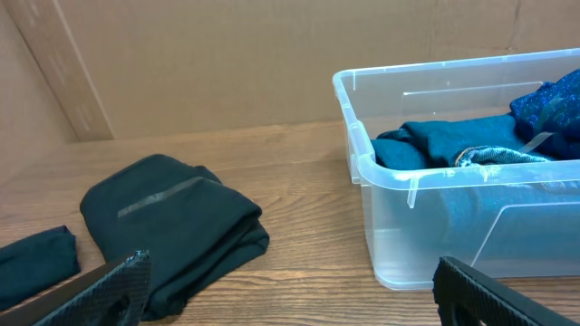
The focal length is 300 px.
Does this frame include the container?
Yes
